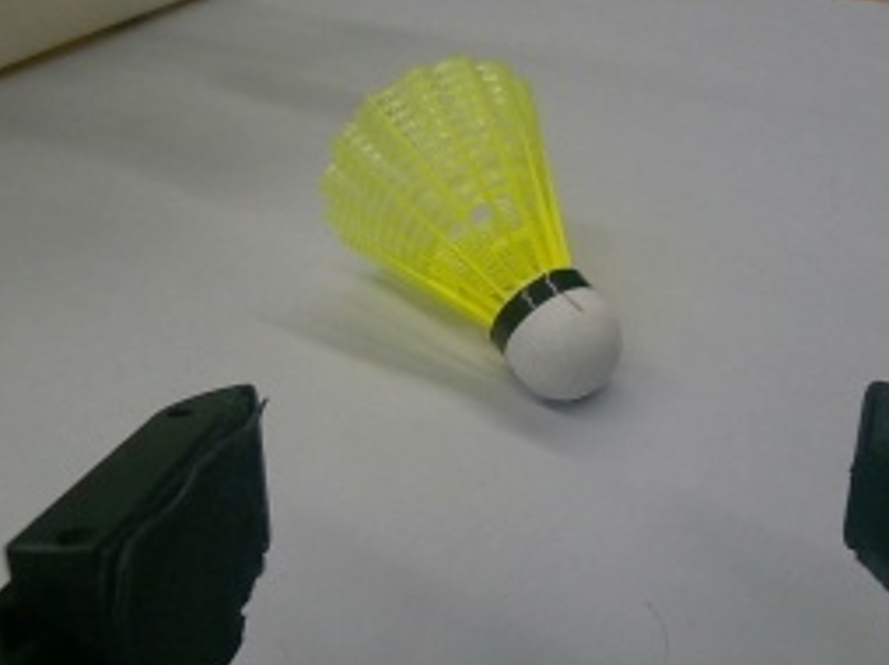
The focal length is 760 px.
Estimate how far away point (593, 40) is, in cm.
35.2
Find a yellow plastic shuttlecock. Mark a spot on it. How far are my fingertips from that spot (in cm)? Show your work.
Where the fingertips would meet: at (552, 418), depth ≈ 11.2 cm
Yellow plastic shuttlecock: at (439, 190), depth ≈ 17.7 cm
Ahead = object depth − fingertip depth = 17.7 − 11.2 = 6.5 cm
Right of the fingertips ≈ -2.1 cm
Down from the fingertips ≈ -4.9 cm
Total distance = √(ahead² + right² + down²) = √(6.5² + (-2.1)² + (-4.9)²) = 8.4 cm
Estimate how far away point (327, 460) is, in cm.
17.0
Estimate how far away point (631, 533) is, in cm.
15.3
